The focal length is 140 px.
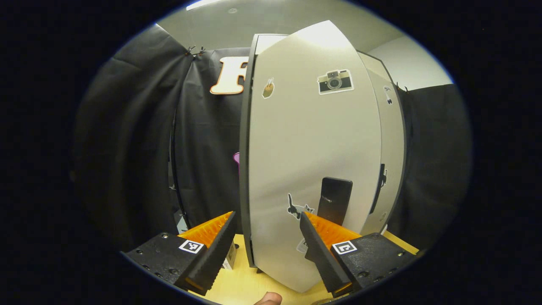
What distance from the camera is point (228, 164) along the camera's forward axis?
0.620m

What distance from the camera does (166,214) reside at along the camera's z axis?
1.576ft

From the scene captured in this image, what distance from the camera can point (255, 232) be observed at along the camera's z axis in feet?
0.931

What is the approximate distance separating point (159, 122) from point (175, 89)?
21.4 centimetres

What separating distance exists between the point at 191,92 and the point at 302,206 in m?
0.772

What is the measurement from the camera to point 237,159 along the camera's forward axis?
2.009 ft

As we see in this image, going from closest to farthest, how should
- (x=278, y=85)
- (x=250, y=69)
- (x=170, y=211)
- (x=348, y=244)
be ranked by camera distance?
1. (x=348, y=244)
2. (x=278, y=85)
3. (x=250, y=69)
4. (x=170, y=211)

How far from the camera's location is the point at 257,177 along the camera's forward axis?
268mm

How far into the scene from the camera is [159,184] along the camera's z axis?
0.476m

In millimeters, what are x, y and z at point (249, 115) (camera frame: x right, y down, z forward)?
(-46, -97, 281)

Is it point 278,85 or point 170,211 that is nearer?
point 278,85

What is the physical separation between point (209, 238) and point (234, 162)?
0.549 m

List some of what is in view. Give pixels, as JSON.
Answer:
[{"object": "black handle", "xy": [335, 205]}]

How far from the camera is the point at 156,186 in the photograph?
0.464 m

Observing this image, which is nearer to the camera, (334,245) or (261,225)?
(334,245)

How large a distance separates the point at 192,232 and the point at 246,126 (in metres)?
0.245

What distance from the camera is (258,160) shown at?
0.263 metres

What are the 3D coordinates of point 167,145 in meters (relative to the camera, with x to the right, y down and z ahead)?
(-0.503, -0.049, 0.520)
